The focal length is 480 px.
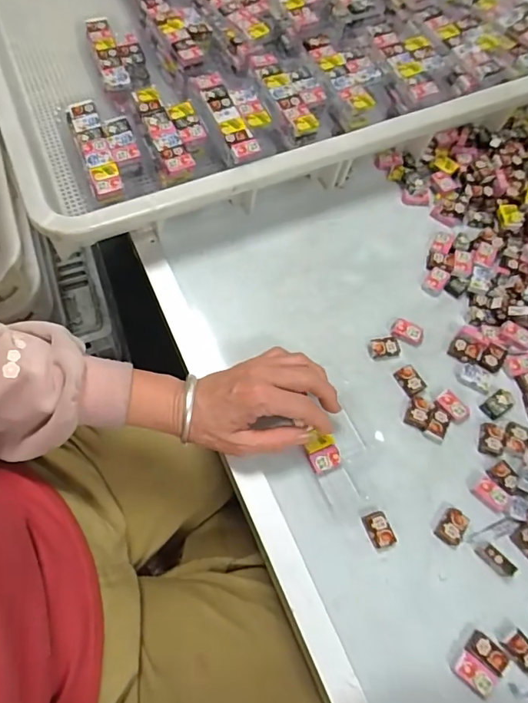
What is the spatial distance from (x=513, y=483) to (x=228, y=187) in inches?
13.84

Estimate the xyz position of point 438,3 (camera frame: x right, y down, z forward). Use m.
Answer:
(0.193, -0.400, 0.577)

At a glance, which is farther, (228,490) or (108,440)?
(228,490)

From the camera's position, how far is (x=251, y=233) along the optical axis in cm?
50.9

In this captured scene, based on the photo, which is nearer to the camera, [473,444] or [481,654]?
[481,654]

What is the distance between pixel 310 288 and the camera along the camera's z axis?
1.611 feet

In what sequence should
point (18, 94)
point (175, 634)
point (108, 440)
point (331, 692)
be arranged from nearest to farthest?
point (331, 692)
point (175, 634)
point (108, 440)
point (18, 94)

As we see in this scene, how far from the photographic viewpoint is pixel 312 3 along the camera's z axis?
1.856ft

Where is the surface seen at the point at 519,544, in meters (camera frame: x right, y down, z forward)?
(0.195, 0.151, 0.414)

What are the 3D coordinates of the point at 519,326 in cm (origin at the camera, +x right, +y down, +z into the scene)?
(22.6, -2.4, 47.9)

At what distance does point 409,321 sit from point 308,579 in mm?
252

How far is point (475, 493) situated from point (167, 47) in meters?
0.547

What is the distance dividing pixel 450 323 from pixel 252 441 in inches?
9.38

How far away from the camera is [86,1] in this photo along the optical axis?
1.962ft

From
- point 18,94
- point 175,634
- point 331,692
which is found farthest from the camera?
point 18,94

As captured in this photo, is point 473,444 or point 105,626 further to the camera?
point 473,444

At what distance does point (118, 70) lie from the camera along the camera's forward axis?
50.8 centimetres

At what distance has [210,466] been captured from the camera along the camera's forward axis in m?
0.555

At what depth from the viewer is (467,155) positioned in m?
0.559

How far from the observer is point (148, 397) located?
0.374 metres

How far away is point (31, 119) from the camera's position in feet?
1.646

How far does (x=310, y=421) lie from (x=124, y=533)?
0.213 metres

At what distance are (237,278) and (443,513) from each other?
27.5 centimetres
